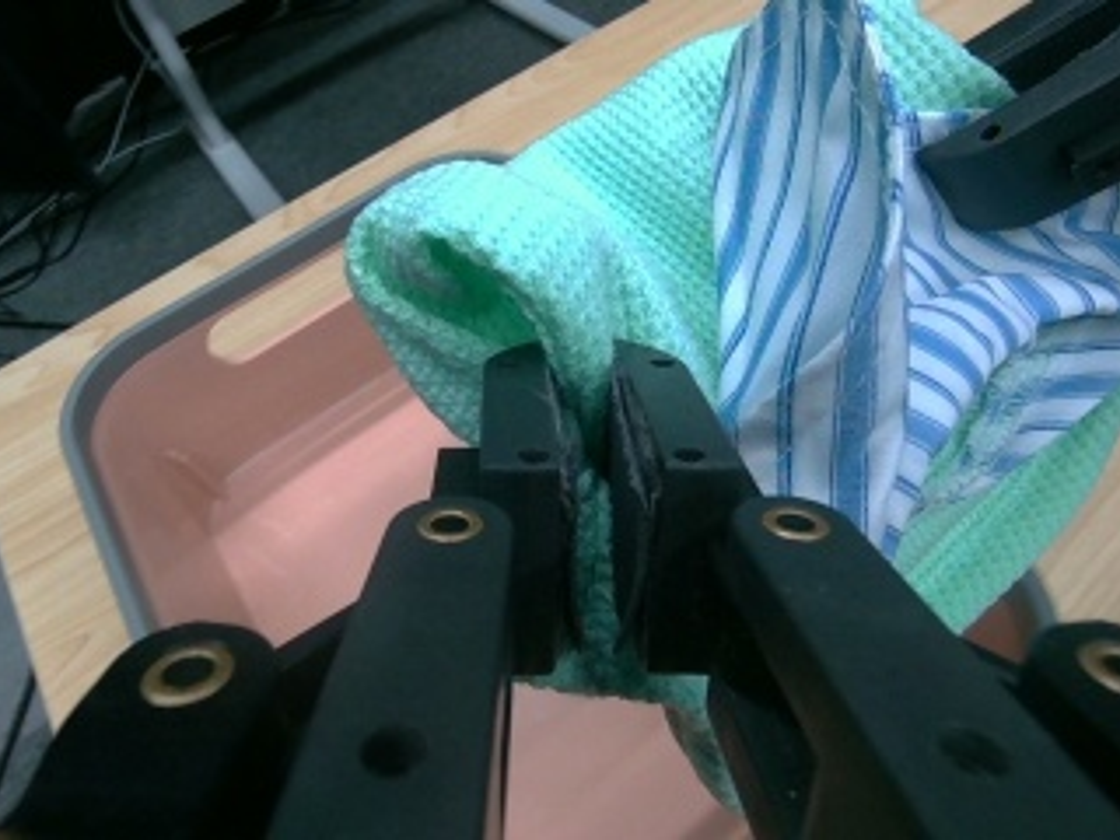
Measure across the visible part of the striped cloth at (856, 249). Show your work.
Actual span ≈ 8.6 cm
Edges: (726, 110), (1042, 447)
Apparent span = sqrt((1042 - 726)^2 + (447 - 110)^2) = 462 px
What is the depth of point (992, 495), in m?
0.139
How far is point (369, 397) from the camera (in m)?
0.348
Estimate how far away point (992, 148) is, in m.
0.123
